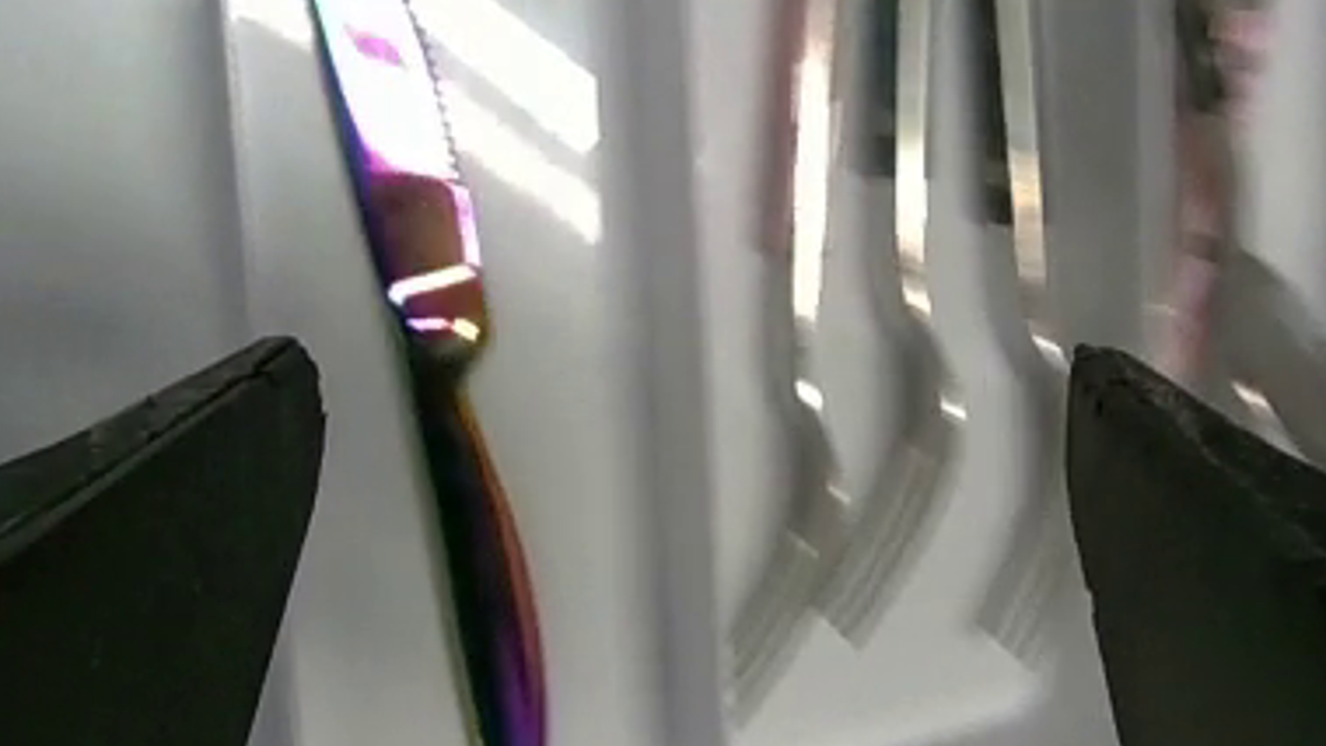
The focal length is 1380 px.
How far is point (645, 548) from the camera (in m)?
0.293
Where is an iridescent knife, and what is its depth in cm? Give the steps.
Position in the image: (418, 215)
Opposite edges: (383, 284), (478, 262)
Span in pixels = √((478 − 383)² + (284 − 262)²) = 98 px
True span ≈ 1.9 cm
Distance = focal length × true span / span in pixels = 1380 × 1.9 / 98 = 26.8 cm
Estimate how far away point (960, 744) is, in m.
0.325
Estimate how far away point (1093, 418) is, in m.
0.137
